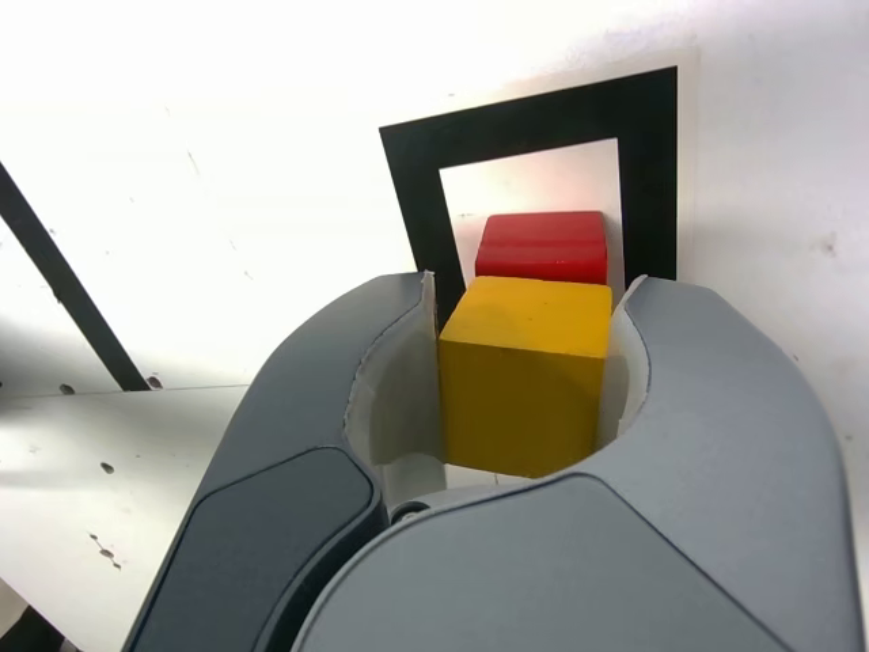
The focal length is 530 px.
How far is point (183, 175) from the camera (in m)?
0.213
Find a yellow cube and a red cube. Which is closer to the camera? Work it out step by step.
Yellow cube: at (532, 400), depth ≈ 11.9 cm
Red cube: at (526, 245), depth ≈ 16.6 cm
Comparison: 11.9 < 16.6
Closer: yellow cube
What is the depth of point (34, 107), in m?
0.210
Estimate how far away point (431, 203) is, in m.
0.199
